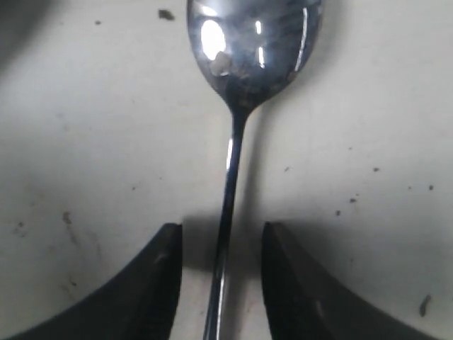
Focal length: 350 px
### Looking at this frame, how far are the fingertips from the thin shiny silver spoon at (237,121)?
0.045 m

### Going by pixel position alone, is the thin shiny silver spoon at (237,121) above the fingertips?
yes

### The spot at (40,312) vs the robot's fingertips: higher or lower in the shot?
lower

